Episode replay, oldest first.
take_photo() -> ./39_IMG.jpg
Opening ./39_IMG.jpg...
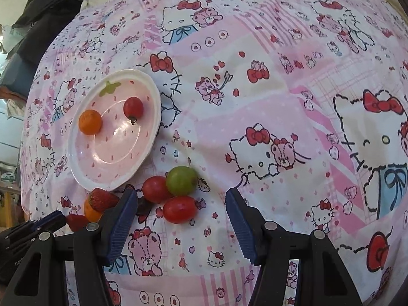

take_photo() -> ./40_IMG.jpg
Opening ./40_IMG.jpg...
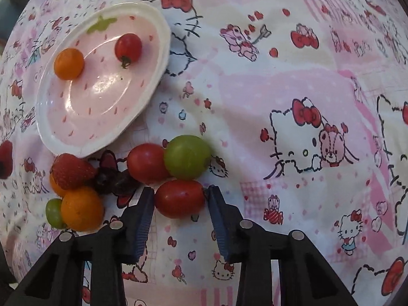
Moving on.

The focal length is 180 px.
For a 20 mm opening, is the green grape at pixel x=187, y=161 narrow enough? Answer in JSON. {"answer": false}
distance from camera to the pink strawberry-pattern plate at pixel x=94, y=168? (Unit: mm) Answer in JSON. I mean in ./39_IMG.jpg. {"answer_mm": 263}
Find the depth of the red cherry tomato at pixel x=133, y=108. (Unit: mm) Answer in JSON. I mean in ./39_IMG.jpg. {"answer_mm": 235}
